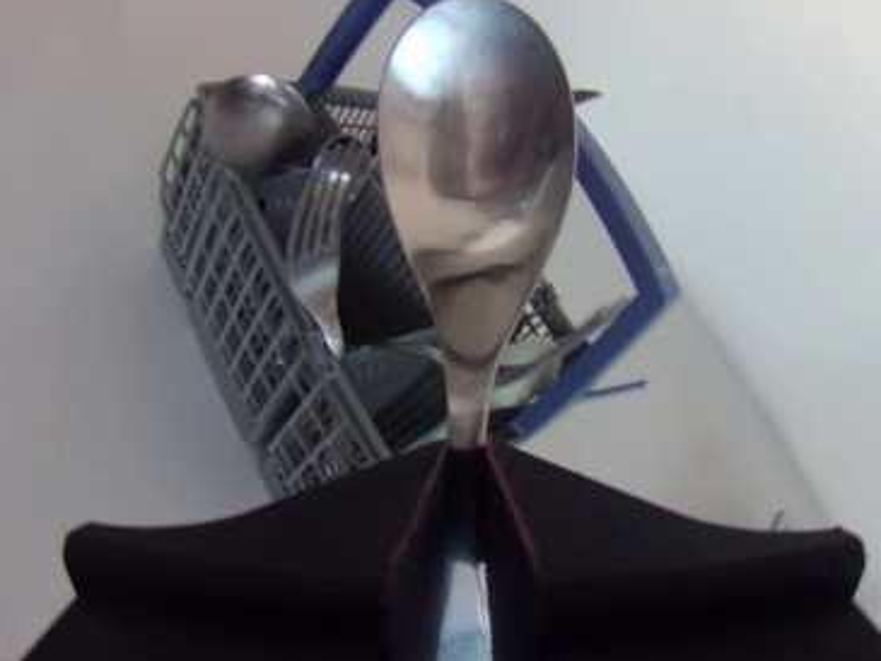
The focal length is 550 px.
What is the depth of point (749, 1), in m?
0.591
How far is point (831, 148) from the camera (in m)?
0.577
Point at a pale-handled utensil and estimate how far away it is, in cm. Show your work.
Pixel: (476, 109)
Edges: (394, 223), (561, 223)
Span in the image = 561 - 394 = 167 px
True span ~ 3.0 cm
Distance = focal length * true span / span in the image = 550 * 3.0 / 167 = 9.9 cm
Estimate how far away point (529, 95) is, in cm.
9.1
